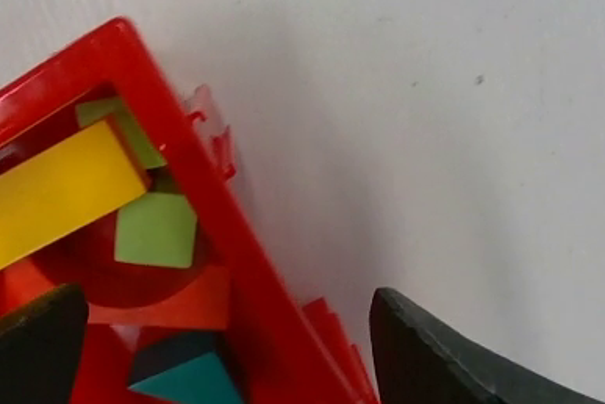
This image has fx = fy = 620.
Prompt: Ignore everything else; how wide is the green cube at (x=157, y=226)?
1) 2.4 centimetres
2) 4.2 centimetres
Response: 1)

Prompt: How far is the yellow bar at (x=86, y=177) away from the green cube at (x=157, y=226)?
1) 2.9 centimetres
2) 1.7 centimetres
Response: 1)

